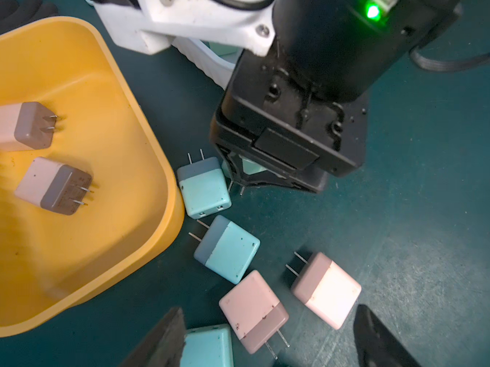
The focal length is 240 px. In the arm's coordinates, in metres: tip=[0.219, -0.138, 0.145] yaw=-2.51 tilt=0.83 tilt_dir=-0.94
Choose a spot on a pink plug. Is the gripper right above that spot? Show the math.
Pink plug: pixel (249, 304)
Spot straight below the gripper: (268, 284)
Error right in the image: about -0.015 m
Error up in the image: about -0.014 m
Image right, in the arm's axes = (cos(yaw), sin(yaw)) = (cos(-2.51), sin(-2.51)) = (-0.807, -0.590)
Image up, in the arm's axes = (-sin(yaw), cos(yaw)) = (0.590, -0.807)
Move = error right * image right + error up * image up = -0.015 * (-0.807, -0.590) + (-0.014) * (0.590, -0.807) = (0.004, 0.020) m
New position = tip + move = (0.219, -0.138) + (0.004, 0.020) = (0.223, -0.118) m
Distance to move = sqrt(0.004^2 + 0.020^2) = 0.02040 m
Lined up (within 0.02 m)? 0.02040 >= 0.02, so no
